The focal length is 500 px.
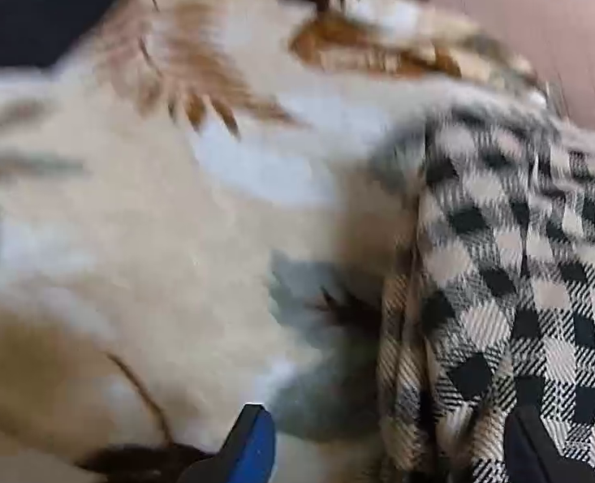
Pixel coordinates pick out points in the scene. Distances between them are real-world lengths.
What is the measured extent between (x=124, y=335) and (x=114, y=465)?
51 mm

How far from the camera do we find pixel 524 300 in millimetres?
155

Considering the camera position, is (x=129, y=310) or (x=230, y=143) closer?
(x=129, y=310)

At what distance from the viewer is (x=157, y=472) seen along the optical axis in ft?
0.51

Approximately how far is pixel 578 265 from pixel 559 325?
0.118ft

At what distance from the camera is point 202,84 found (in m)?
0.28

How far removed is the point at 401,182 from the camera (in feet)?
0.93

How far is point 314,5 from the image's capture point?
363 mm

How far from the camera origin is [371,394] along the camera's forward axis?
0.19m

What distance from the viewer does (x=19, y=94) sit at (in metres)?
0.24

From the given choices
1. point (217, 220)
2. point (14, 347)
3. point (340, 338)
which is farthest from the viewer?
point (217, 220)

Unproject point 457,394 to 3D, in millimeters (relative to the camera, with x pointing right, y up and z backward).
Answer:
(47, -46, -138)

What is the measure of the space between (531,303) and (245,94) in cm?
20.9

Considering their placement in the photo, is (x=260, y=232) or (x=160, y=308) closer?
(x=160, y=308)

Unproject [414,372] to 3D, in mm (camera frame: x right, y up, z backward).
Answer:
(36, -41, -151)

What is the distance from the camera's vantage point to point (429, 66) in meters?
0.39

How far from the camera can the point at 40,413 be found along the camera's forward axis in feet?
0.50

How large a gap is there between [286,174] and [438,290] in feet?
0.43

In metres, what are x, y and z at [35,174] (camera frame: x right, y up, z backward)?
(-0.124, 0.033, -0.210)

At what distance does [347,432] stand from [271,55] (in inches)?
9.90

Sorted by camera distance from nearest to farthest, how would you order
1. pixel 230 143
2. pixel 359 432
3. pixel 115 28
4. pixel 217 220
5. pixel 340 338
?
1. pixel 359 432
2. pixel 340 338
3. pixel 217 220
4. pixel 230 143
5. pixel 115 28

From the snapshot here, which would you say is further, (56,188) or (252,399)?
(56,188)

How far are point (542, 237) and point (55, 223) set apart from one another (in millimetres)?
204
